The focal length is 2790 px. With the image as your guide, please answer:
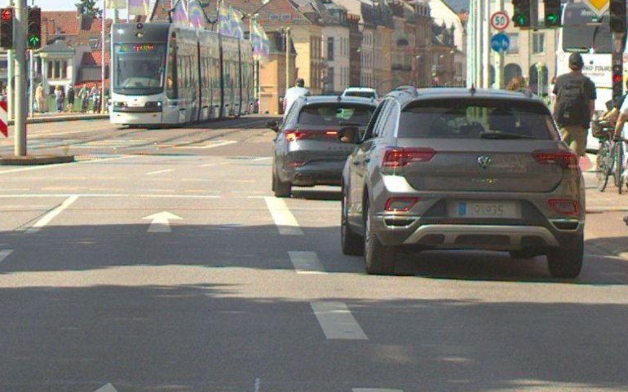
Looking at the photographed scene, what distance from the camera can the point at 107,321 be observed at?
17.9 metres

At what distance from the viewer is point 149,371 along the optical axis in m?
14.9

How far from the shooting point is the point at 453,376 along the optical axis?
14.8 m

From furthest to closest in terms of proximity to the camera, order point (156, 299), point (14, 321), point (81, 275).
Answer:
point (81, 275) → point (156, 299) → point (14, 321)

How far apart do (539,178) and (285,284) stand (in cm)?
242

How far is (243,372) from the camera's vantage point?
14826 mm

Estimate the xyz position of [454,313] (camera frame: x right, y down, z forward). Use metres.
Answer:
(0.95, 0.79, 19.03)

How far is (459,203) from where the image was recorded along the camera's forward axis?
875 inches

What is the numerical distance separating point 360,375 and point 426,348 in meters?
1.68

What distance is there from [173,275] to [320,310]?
3.08 m

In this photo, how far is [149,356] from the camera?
1548 cm

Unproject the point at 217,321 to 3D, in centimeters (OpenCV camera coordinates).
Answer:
(-62, 80, 1805)

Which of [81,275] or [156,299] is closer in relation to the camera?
[156,299]

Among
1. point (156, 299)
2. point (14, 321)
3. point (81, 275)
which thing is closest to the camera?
point (14, 321)

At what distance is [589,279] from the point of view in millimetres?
22543

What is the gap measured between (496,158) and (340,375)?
780 centimetres

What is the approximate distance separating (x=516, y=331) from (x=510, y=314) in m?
1.56

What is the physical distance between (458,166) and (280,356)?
6.71m

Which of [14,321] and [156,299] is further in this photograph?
[156,299]

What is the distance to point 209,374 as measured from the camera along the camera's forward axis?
1461 cm

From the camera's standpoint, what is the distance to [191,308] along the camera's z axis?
19.1 meters

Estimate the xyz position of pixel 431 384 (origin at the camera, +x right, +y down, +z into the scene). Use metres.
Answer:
(0.60, 0.96, 14.40)
